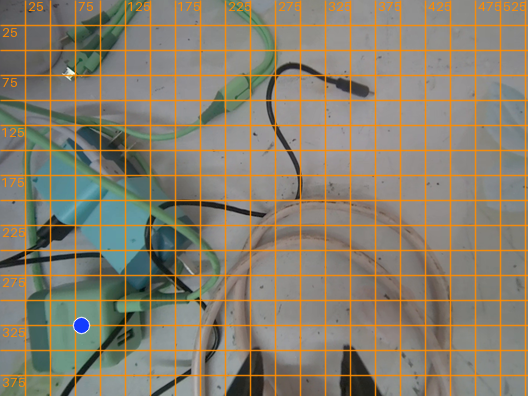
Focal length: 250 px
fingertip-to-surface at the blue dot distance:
12cm.
